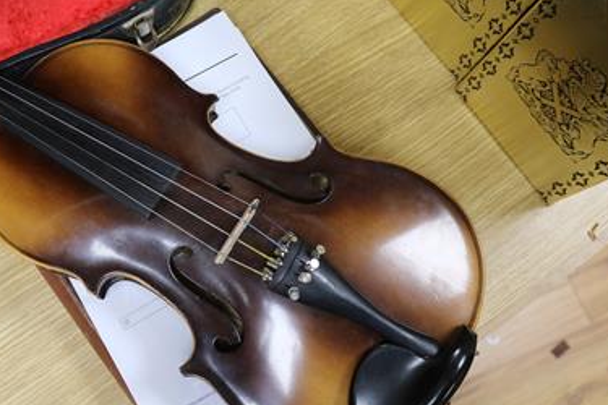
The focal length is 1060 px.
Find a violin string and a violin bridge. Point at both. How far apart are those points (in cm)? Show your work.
Violin string: at (64, 109), depth ≈ 71.4 cm
Violin bridge: at (237, 232), depth ≈ 68.8 cm
Offset across the image ≈ 14.1 cm
Depth offset = 71.4 − 68.8 = 2.6 cm
Total distance = √(offset across the image² + depth offset²) = √(14.1² + 2.6²) = 14.3 cm
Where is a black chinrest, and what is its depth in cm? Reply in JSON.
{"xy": [404, 391], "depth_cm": 65.7}
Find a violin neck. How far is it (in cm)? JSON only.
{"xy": [29, 115], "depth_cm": 71.3}
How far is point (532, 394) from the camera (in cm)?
98.8
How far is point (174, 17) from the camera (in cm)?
81.4
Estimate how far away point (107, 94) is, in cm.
72.9
